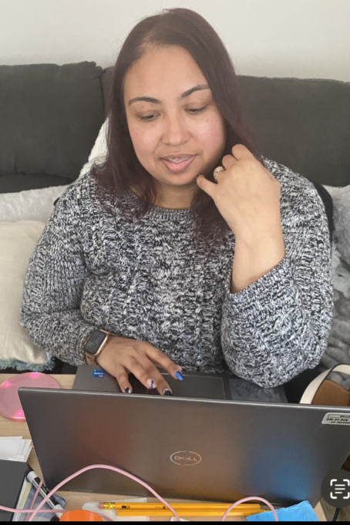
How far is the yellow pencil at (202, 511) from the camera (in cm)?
58.4
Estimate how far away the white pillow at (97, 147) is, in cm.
141.8
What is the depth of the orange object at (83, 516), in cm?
54.2
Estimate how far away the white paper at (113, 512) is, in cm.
59.1
